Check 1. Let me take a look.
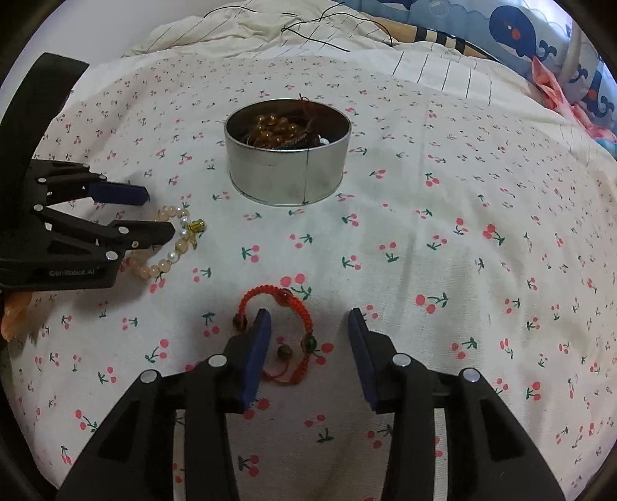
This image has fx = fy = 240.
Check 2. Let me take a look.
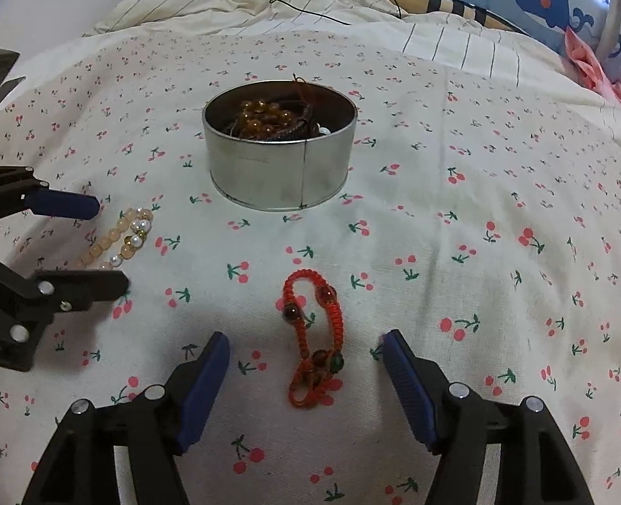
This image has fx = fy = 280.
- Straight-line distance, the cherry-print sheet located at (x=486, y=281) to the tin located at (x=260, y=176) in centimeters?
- About 12.9 centimetres apart.
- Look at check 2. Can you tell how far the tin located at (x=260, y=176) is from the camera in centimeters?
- The tin located at (x=260, y=176) sits about 14.7 centimetres away.
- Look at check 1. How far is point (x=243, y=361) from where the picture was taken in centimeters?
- Around 7.6 centimetres.
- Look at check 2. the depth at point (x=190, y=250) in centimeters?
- The depth is 13.8 centimetres.
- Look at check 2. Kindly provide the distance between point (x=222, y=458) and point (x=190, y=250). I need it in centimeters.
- Looks like 10.3 centimetres.
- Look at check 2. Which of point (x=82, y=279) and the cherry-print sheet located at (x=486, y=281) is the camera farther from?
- It's the cherry-print sheet located at (x=486, y=281).
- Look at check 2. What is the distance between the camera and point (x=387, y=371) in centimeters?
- It's about 10.2 centimetres away.
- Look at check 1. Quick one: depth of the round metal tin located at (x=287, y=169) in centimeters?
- The depth is 14.5 centimetres.
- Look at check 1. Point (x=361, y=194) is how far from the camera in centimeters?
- Maybe 17.5 centimetres.
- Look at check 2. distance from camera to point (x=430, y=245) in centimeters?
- Roughly 13.5 centimetres.
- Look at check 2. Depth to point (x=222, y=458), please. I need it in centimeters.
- 8.3 centimetres from the camera.
